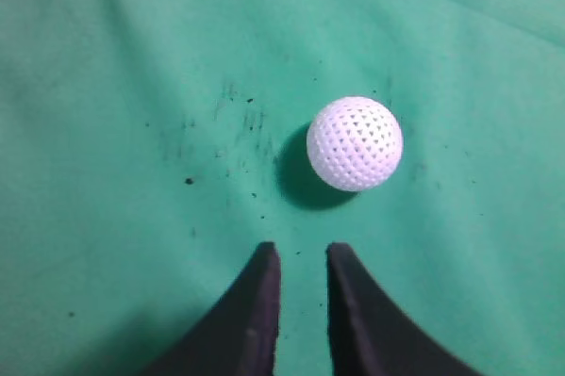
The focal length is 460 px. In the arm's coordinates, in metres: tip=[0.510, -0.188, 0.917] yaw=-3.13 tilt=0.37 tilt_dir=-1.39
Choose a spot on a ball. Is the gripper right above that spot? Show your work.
Ball: pixel (355, 144)
Spot straight below the gripper: (308, 183)
Gap right in the picture ≈ 0.019 m
Gap up in the picture ≈ 0.021 m
Picture right, in the arm's axes = (cos(yaw), sin(yaw)) = (cos(-3.13), sin(-3.13)) = (-1.000, -0.012)
Picture up, in the arm's axes = (-sin(yaw), cos(yaw)) = (0.012, -1.000)
Move = gap right × picture right + gap up × picture up = 0.019 × (-1.000, -0.012) + 0.021 × (0.012, -1.000) = (-0.019, -0.021) m
Goal = tip + move = (0.510, -0.188) + (-0.019, -0.021) = (0.491, -0.209) m
Length of the move = √((-0.019)² + (-0.021)²) = 0.028 m
Lined up (within 0.02 m)? 0.028 ≥ 0.02, so no
